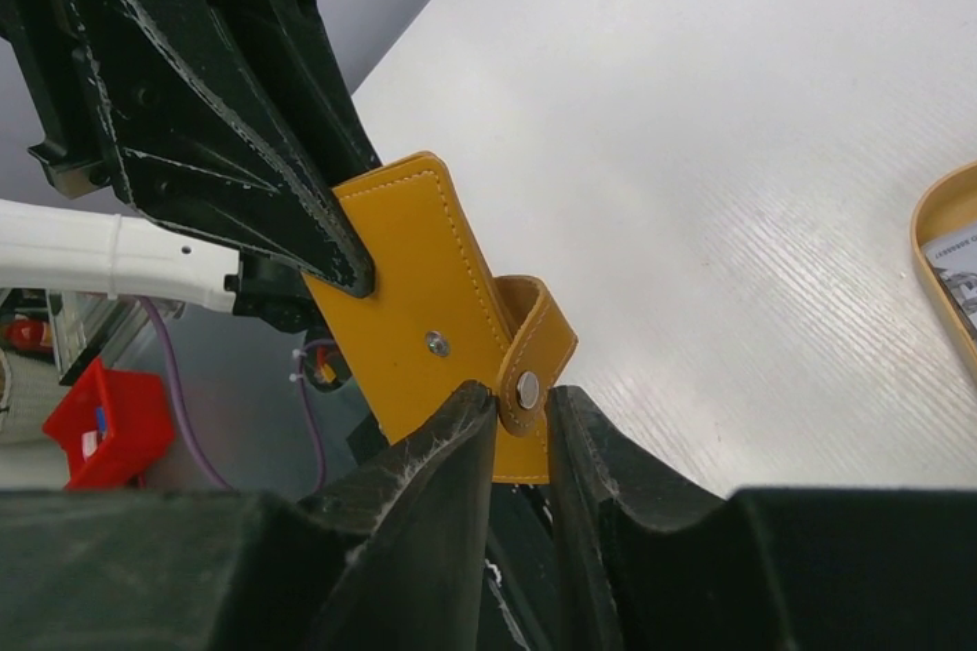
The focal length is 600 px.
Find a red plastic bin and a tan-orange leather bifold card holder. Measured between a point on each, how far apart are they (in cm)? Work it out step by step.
Red plastic bin: pixel (127, 392), depth ≈ 71.7 cm
Tan-orange leather bifold card holder: pixel (451, 326), depth ≈ 17.2 cm
Offset in the image plane ≈ 47.6 cm
Depth offset = 71.7 - 17.2 = 54.5 cm
Distance = sqrt(offset in the image plane^2 + depth offset^2) = sqrt(47.6^2 + 54.5^2) = 72.4 cm
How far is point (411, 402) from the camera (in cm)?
19.4
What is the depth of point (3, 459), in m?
2.24
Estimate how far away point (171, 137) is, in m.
0.17
